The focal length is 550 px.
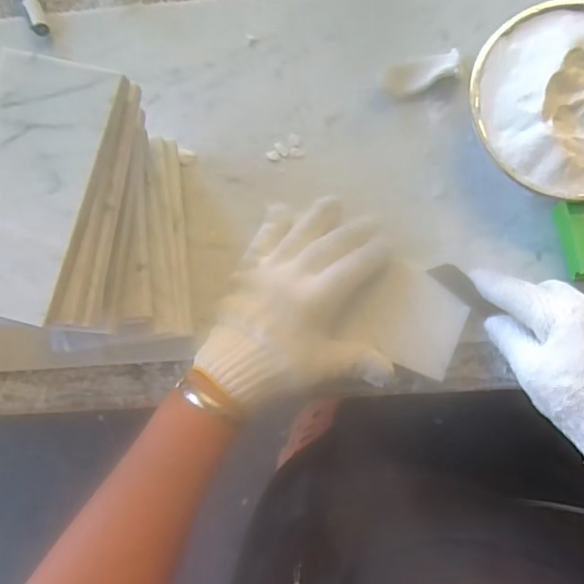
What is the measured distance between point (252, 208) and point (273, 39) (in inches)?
5.69

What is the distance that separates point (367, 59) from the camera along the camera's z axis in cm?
45.2

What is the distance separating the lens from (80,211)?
32.9 centimetres

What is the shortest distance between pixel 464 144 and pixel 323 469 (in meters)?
0.31

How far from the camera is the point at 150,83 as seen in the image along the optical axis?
0.48m

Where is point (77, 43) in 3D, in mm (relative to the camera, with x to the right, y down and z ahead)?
(-174, -204, 492)

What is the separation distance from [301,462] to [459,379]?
0.674ft

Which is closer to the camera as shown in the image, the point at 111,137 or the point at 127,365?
the point at 111,137

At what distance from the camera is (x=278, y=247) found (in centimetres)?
41.1

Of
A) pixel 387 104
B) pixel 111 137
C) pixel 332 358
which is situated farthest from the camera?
pixel 387 104

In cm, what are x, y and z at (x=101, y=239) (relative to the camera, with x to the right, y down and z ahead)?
(-11.1, -2.9, 34.2)

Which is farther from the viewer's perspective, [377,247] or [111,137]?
[377,247]

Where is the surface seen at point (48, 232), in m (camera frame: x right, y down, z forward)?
(-0.135, -0.032, 0.328)

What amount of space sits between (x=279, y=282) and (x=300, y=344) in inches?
1.75

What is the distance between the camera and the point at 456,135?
0.43 meters

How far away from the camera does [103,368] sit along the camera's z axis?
0.45 metres

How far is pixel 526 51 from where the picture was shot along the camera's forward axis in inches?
15.37

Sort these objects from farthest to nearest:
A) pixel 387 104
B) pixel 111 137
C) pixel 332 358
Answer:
pixel 387 104 → pixel 332 358 → pixel 111 137

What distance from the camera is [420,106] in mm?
437

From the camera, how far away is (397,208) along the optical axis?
0.42 metres

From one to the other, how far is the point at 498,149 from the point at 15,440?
118.5 centimetres

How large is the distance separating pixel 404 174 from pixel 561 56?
0.13 metres
